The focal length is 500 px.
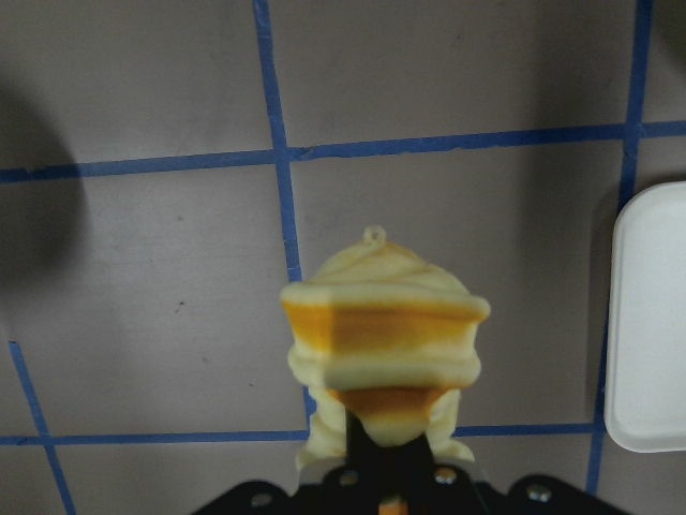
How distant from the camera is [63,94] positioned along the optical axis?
0.345 metres

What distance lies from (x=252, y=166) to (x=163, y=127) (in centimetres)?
6.7

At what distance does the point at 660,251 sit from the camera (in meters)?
0.354

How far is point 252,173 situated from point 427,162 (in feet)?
0.406

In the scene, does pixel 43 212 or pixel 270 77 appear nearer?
pixel 270 77

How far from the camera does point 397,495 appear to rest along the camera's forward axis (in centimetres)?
12.0

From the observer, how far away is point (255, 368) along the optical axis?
1.352ft

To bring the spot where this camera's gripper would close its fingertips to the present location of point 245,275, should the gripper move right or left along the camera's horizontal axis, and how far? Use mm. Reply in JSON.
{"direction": "left", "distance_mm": 88}

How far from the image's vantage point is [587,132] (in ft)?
1.092

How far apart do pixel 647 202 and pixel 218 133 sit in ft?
0.987

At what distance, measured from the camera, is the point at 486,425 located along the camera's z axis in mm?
417

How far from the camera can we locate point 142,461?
454 mm

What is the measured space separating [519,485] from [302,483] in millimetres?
49

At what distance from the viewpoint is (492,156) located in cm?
34.2

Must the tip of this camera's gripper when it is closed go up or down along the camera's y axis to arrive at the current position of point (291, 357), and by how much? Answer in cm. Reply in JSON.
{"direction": "up", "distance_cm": 3.0}

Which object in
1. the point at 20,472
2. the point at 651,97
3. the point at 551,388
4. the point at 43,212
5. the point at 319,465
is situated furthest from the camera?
the point at 20,472

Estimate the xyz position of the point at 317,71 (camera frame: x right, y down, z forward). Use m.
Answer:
(-0.018, -0.123, 0.330)

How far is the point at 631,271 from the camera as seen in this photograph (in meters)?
0.360

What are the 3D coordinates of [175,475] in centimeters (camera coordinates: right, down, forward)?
(-15.6, 20.0, 45.7)

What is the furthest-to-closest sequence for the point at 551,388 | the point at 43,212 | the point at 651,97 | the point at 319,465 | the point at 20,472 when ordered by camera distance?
1. the point at 20,472
2. the point at 551,388
3. the point at 43,212
4. the point at 651,97
5. the point at 319,465

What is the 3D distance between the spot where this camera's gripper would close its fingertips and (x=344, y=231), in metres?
0.221

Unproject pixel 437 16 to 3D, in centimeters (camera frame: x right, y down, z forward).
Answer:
(5.9, -15.2, 31.5)

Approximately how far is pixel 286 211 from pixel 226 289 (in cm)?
8.0

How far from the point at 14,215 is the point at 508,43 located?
37.5 cm

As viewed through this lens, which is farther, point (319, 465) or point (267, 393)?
point (267, 393)

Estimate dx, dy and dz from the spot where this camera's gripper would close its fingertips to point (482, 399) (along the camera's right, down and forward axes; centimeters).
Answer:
(10.1, 5.9, 24.9)

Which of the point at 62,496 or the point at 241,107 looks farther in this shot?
the point at 62,496
